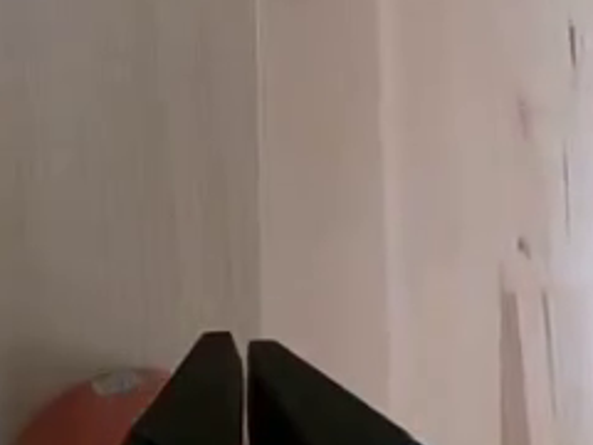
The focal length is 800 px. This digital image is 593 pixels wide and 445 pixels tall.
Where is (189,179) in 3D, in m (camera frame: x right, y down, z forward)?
(-0.028, -0.011, 0.201)

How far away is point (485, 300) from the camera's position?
29.1cm

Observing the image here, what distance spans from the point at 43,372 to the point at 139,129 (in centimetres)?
6.4

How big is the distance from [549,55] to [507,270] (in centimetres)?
7.7

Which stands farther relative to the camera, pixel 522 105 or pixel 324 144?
pixel 522 105

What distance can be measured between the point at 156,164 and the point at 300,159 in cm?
7.3

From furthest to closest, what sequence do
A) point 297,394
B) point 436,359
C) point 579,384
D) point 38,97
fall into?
1. point 579,384
2. point 436,359
3. point 38,97
4. point 297,394

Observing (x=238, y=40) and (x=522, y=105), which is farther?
(x=522, y=105)

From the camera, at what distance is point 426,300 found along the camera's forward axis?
282 mm

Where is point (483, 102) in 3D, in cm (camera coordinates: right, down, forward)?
(6.2, -4.1, 28.6)

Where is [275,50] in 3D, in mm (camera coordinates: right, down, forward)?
(-7, -54, 255)

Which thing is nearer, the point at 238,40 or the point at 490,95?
the point at 238,40

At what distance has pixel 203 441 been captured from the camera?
0.239ft

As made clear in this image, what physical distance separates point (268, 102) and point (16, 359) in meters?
0.115

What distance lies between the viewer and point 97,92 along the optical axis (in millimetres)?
190

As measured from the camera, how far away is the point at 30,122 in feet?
0.605

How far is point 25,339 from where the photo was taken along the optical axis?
0.187 metres

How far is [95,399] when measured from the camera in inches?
7.46

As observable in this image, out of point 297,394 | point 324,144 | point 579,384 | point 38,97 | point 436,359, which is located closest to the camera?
point 297,394

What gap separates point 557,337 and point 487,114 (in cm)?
8.5

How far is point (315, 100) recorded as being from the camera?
26.1 centimetres

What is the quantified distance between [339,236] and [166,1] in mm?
103

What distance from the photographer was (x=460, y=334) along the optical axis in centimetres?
28.8
